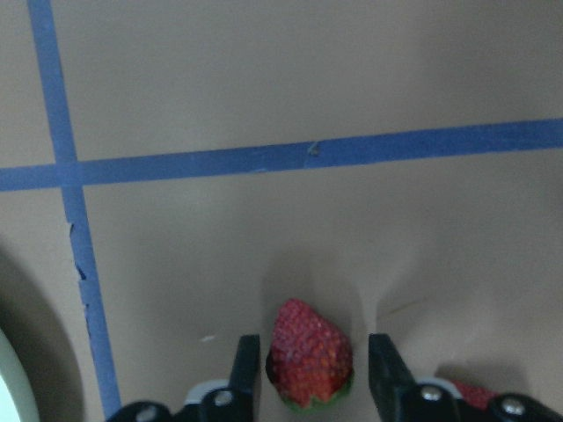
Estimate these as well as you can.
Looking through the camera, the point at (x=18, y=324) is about 18.3 cm away.
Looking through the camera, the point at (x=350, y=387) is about 14.5 cm away.
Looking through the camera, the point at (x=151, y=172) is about 15.9 cm away.
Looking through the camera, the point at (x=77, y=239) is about 17.0 cm away.
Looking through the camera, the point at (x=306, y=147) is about 14.8 cm away.
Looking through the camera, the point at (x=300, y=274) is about 15.8 cm away.
